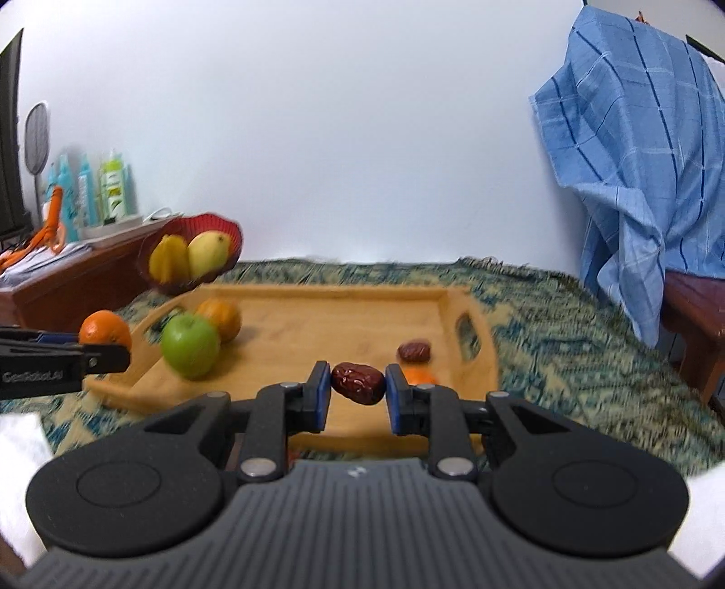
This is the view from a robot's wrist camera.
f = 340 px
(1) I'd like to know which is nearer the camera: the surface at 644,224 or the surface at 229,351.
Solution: the surface at 229,351
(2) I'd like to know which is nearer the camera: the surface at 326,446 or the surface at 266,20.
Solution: the surface at 326,446
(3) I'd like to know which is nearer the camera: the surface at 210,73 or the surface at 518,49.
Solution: the surface at 518,49
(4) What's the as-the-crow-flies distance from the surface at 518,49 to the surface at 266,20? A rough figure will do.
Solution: 24 in
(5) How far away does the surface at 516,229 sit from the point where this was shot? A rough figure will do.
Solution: 28 in
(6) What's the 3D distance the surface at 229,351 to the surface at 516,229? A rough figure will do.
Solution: 26 in
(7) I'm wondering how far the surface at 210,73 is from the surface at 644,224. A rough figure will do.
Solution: 39 in
